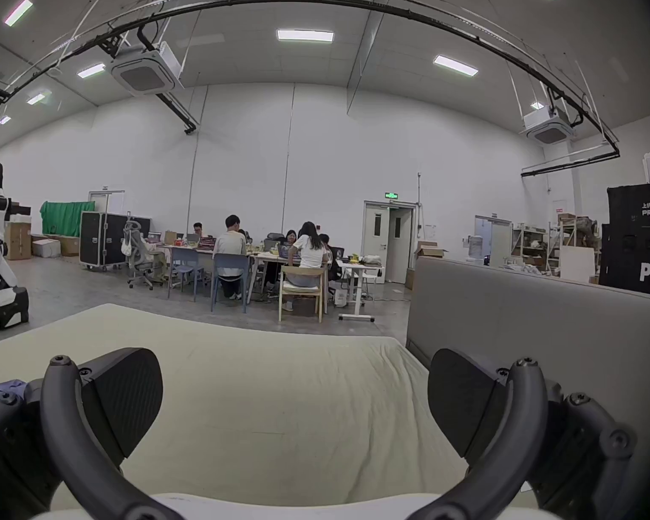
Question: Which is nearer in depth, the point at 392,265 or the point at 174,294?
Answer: I'd say the point at 174,294.

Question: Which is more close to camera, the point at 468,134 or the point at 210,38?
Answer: The point at 210,38 is nearer the lens.

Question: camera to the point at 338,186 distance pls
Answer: 19.7 feet from the camera.

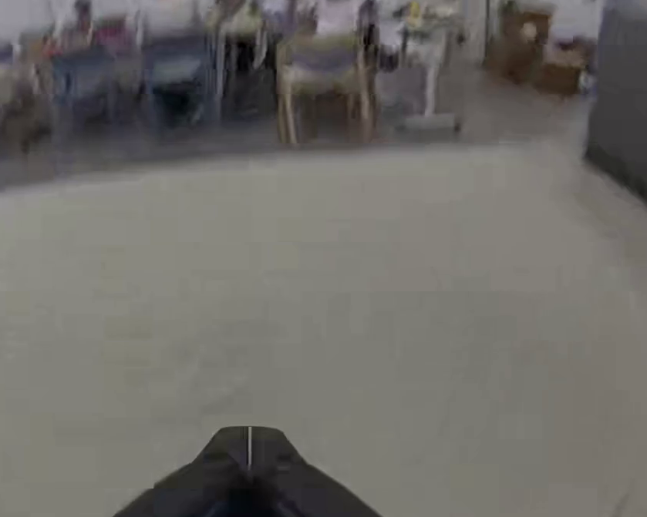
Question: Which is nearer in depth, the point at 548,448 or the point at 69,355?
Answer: I'd say the point at 548,448.

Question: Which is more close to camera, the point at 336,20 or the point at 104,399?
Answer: The point at 104,399 is nearer the lens.

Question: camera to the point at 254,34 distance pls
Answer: 9.7 feet from the camera.

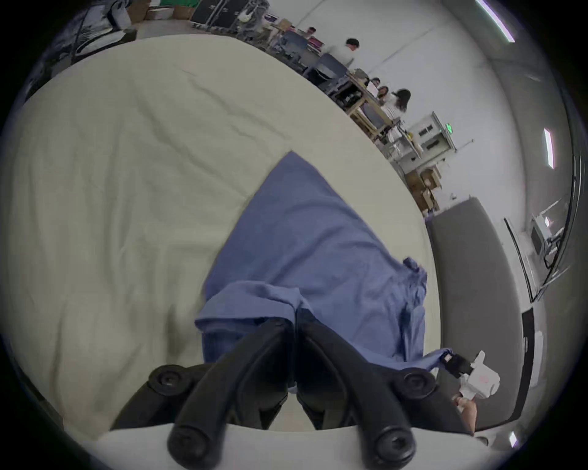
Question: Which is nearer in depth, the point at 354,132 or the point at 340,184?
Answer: I'd say the point at 340,184.

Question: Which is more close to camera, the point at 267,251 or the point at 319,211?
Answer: The point at 267,251 is nearer the lens.

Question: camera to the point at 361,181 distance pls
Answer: 1.7 feet from the camera.

